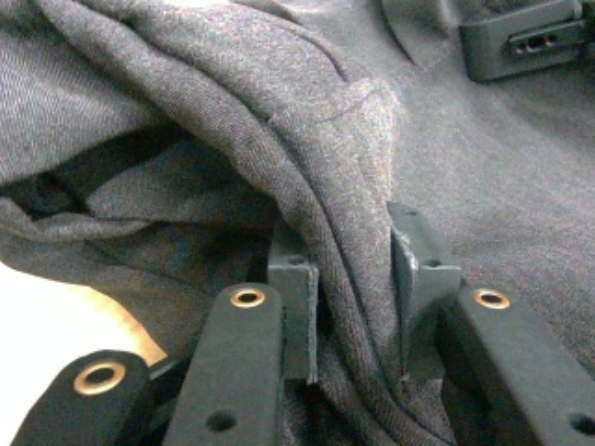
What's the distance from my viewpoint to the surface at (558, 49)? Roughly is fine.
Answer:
6 in
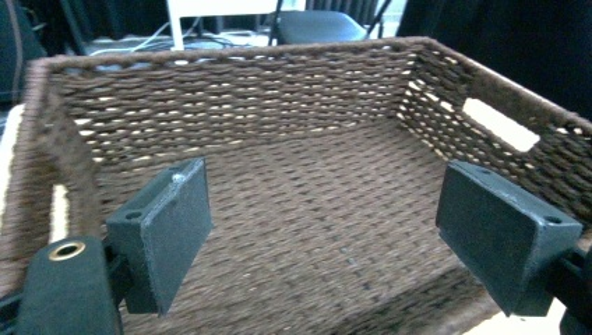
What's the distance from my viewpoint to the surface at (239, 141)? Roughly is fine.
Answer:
13 in
